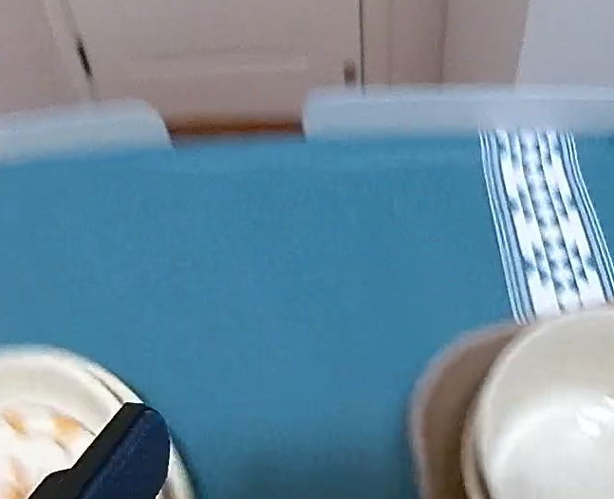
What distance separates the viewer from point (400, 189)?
41.0 cm

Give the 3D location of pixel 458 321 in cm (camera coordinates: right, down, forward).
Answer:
(8.9, 4.2, 33.7)

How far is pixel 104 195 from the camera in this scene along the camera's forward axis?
1.439ft

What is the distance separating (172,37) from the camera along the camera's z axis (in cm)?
142.3

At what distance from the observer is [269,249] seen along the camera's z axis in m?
0.388

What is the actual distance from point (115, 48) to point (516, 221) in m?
1.389

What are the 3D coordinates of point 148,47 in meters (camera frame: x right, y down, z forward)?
(-0.436, -0.530, 1.460)

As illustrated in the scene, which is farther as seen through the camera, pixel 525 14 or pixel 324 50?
pixel 324 50

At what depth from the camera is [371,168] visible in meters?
0.426

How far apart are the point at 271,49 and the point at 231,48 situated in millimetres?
108

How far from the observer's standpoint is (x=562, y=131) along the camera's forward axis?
0.417 m

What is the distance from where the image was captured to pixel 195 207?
420mm

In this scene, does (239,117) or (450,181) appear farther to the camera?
(239,117)

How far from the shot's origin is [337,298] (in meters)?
0.357

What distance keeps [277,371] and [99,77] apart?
1.473 m

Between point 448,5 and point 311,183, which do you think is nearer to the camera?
point 311,183

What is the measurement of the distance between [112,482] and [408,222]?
325 mm
